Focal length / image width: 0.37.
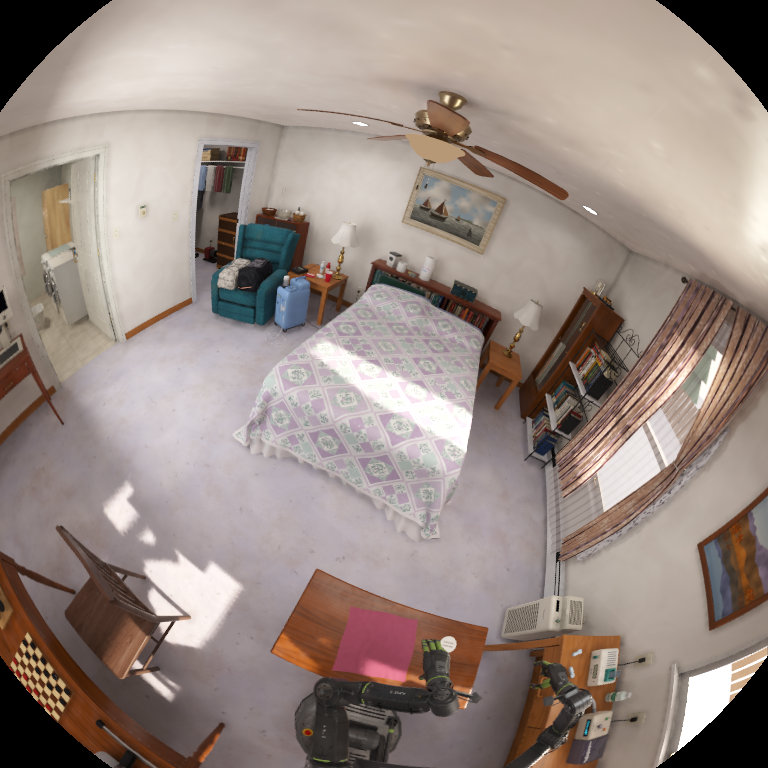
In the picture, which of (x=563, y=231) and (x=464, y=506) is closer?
(x=464, y=506)

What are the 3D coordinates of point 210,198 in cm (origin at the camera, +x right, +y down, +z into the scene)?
(-301.6, -322.4, 353.6)

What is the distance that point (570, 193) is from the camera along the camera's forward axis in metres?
1.655

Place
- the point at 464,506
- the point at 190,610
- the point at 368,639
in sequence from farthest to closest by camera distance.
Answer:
the point at 464,506 → the point at 190,610 → the point at 368,639

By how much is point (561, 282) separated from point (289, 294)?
121.44 inches

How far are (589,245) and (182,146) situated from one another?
449.8cm

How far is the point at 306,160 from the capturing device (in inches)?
112.02

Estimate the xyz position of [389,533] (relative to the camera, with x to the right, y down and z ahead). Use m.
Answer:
(0.038, 1.021, 1.755)

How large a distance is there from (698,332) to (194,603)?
3.532 meters

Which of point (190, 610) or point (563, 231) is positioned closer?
point (190, 610)

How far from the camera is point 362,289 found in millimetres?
3708

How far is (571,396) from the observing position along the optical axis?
2381mm

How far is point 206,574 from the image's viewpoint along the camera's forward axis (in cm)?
117.0

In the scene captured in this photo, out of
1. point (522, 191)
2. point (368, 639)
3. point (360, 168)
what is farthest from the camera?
point (360, 168)

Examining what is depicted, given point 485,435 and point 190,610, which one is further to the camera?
point 485,435

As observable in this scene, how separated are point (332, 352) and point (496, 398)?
2.206m

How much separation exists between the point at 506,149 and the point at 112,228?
337.6cm

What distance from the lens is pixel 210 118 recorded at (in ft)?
5.342

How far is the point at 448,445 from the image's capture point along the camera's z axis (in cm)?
168.8

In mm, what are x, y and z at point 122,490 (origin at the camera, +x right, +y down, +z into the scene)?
(-1812, 738, 1269)

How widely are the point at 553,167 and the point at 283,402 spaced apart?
240.9 centimetres

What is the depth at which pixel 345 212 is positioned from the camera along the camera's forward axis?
10.345 ft

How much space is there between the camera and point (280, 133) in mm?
2633
